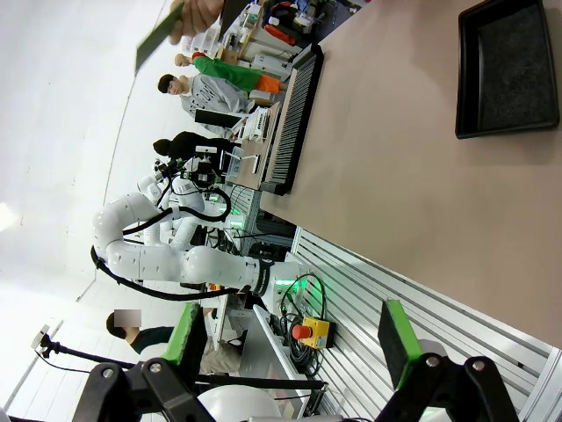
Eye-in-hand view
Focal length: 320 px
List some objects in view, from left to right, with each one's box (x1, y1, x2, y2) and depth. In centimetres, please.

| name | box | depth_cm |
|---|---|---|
| yellow emergency stop box | [299, 316, 335, 349] | 78.8 |
| black plastic tray | [456, 0, 559, 138] | 26.8 |

